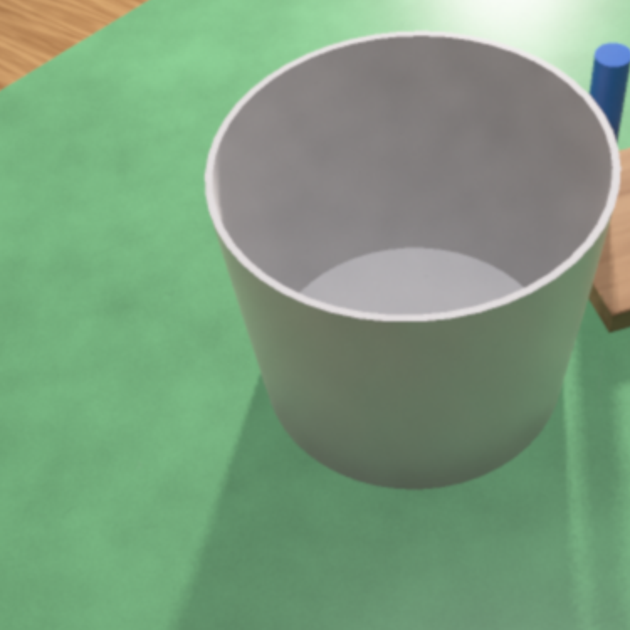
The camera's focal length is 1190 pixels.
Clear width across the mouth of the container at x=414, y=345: 10.4 cm
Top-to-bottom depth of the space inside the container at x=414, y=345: 8.4 cm
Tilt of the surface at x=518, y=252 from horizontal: 85°
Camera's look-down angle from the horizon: 51°
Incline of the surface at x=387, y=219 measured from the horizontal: 85°
